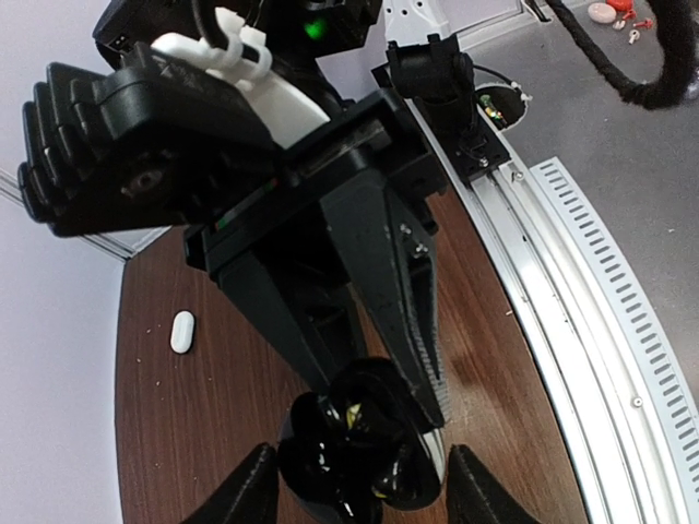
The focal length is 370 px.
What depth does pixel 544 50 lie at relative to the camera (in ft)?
1.46

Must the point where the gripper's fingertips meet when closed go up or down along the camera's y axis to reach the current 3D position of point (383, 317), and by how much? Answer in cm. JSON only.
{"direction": "up", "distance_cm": 4.1}

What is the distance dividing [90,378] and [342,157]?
74.9 cm

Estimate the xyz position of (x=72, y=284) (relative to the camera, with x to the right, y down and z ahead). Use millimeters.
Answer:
(-612, 23, 622)

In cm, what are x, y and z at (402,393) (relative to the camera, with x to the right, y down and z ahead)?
(1.2, 3.4, 9.9)

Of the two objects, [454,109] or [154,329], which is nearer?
[454,109]

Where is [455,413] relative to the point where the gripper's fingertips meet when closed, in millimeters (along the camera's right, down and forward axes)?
(92, 81, 235)

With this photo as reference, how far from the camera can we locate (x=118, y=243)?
2.460 feet

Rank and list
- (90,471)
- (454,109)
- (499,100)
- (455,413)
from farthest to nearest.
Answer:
(90,471), (499,100), (454,109), (455,413)

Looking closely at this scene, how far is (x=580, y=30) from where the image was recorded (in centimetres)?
42.9

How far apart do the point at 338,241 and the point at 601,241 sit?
0.33m

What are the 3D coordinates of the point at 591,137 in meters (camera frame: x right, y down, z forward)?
(0.283, -0.166, 0.365)

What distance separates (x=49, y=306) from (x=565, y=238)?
86.4 centimetres

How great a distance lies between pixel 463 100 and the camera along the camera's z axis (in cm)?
38.2

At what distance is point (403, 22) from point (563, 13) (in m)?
0.39

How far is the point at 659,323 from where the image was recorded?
0.27 metres

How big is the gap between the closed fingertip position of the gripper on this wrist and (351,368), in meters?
0.03

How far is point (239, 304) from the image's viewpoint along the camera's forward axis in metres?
0.12

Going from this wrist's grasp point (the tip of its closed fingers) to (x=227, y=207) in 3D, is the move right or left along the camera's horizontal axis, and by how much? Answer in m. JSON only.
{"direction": "left", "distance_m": 0.035}

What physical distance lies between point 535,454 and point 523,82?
470 millimetres

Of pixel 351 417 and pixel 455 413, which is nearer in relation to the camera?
pixel 351 417

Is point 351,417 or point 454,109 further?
point 454,109

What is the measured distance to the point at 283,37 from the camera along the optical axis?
0.515 feet

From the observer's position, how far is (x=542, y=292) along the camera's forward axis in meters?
0.34

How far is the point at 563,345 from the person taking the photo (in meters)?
0.31

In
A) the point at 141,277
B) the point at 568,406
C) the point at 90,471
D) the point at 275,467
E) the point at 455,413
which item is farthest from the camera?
the point at 141,277

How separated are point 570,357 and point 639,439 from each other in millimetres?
105
